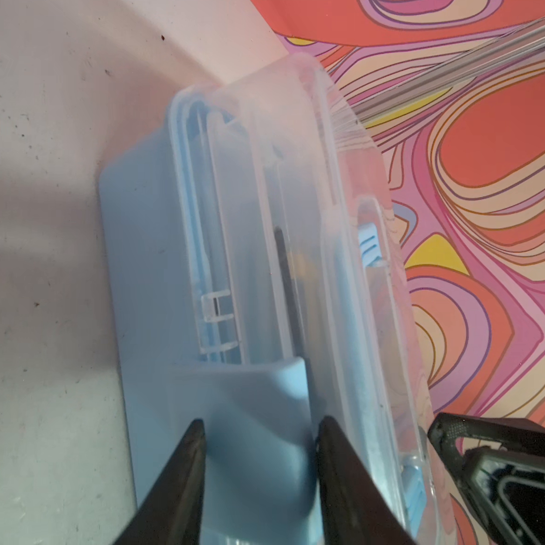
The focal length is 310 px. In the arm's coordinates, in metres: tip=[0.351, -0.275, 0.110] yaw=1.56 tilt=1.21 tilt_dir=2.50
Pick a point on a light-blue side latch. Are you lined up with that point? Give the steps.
Light-blue side latch: at (245, 398)
Going straight down, the gripper lands at: (257, 441)
Offset right in the picture: about -0.012 m
Offset up in the picture: about 0.012 m
Picture right, in the arm's axes = (cos(yaw), sin(yaw)) = (cos(1.56), sin(1.56)) = (0.011, 1.000)
Picture up, in the arm's axes = (-sin(yaw), cos(yaw)) = (-1.000, 0.011)
Move = offset right * picture right + offset up * picture up = -0.012 * (0.011, 1.000) + 0.012 * (-1.000, 0.011) = (-0.012, -0.012) m
Target = tip + move = (0.351, -0.275) + (-0.012, -0.012) = (0.339, -0.287) m
Length of the move = sqrt((-0.012)^2 + (-0.012)^2) = 0.017 m
Lined up (within 0.02 m)? 0.017 < 0.02, so yes
